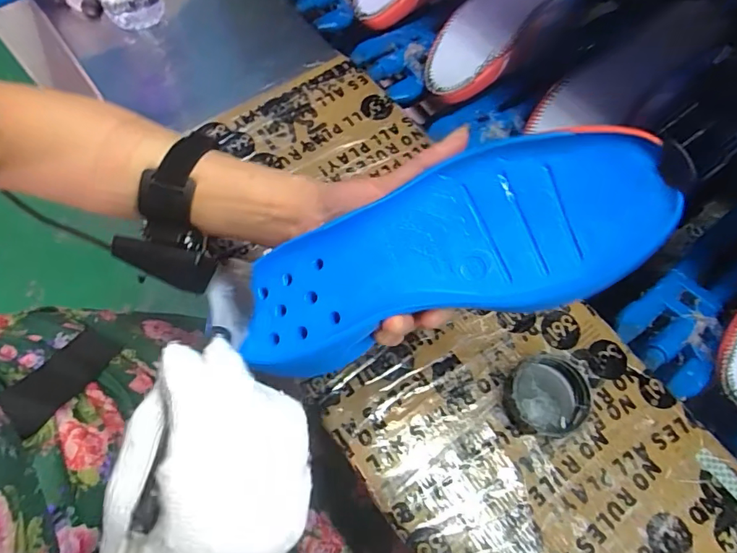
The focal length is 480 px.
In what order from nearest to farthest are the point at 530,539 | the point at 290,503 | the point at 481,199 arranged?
1. the point at 290,503
2. the point at 481,199
3. the point at 530,539

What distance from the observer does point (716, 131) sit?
568 millimetres

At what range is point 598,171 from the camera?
0.257 metres

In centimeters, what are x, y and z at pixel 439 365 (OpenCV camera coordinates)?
(5.9, 7.4, 39.5)

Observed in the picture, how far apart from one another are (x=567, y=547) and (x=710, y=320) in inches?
10.25

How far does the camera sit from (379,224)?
0.299m

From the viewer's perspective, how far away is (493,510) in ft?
1.165

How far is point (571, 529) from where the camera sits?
1.160 feet

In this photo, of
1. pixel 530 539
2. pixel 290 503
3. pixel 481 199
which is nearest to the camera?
pixel 290 503

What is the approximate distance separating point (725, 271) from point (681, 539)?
0.264 metres

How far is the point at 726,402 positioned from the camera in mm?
433

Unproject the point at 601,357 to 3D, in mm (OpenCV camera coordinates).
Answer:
(196, 68, 403)

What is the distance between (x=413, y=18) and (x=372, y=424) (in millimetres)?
495

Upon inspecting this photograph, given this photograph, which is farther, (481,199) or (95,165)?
(95,165)

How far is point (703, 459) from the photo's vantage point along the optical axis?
0.377 metres

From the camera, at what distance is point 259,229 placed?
343mm

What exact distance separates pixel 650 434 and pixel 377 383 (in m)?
0.221

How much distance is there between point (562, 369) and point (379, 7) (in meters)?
0.461

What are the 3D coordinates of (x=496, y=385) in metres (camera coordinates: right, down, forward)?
(0.104, 0.089, 0.391)

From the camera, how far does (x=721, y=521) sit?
1.182 ft

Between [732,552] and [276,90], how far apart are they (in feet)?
1.850

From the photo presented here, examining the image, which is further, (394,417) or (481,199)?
(394,417)

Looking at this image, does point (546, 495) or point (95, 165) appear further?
point (546, 495)
